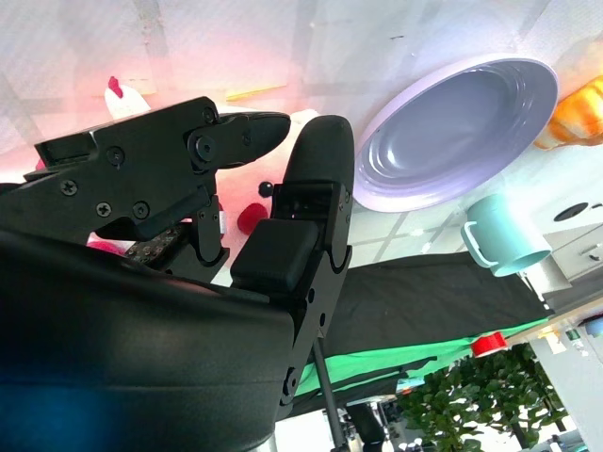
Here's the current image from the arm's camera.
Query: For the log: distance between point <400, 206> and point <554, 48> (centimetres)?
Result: 19.9
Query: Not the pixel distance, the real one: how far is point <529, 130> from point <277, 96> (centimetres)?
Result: 25.9
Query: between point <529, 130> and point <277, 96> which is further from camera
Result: point <529, 130>
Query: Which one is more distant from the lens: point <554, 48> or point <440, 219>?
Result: point <440, 219>
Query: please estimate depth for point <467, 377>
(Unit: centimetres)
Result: 427.0
